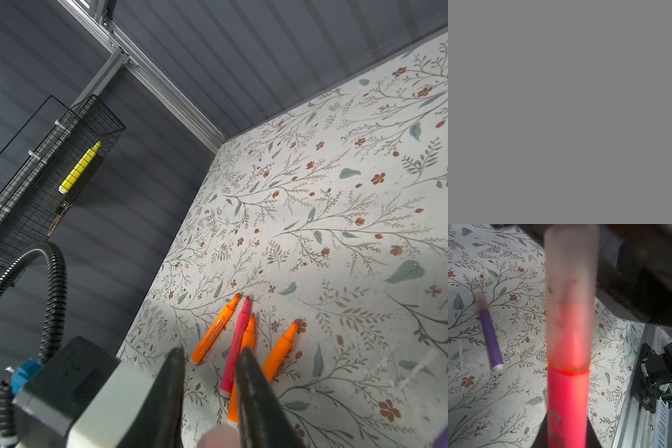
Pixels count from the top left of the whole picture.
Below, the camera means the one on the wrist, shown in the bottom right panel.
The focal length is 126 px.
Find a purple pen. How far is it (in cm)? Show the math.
Location: (490, 340)
Edges: (477, 291), (499, 371)
Size in pixels = √((499 − 477)² + (371 − 291)²) = 83 px
Physical size ≈ 13.6 cm
Depth = focal length × physical size ÷ size in pixels = 126 × 13.6 ÷ 83 = 20.6 cm
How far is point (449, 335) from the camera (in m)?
0.179
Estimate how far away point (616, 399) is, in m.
0.268
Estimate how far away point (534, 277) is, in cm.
31.7
